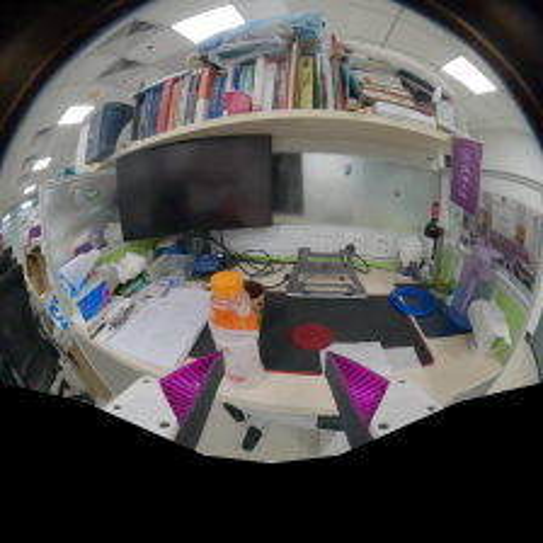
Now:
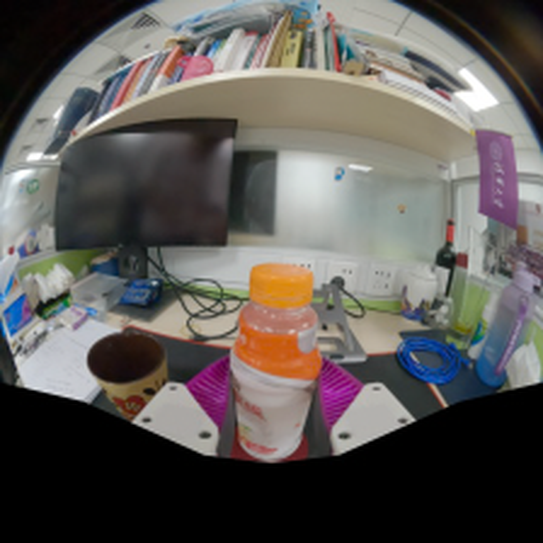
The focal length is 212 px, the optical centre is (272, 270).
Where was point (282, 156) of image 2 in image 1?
[305, 157]
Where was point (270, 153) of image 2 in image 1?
[296, 155]
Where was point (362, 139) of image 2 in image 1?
[365, 141]
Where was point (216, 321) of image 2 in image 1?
[270, 277]
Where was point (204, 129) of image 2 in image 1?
[247, 143]
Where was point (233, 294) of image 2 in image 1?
[278, 259]
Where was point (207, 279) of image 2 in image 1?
[257, 250]
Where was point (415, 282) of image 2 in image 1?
[406, 248]
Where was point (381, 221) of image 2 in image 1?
[381, 202]
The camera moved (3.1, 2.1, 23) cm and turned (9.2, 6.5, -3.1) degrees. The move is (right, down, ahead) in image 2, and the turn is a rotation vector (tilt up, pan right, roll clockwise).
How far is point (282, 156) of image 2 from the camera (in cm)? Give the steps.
In image 1: (305, 157)
Lens distortion: too large to triangulate
Estimated depth ≈ 49.4 cm
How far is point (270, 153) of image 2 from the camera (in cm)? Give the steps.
In image 1: (296, 155)
Lens distortion: too large to triangulate
Estimated depth ≈ 49.5 cm
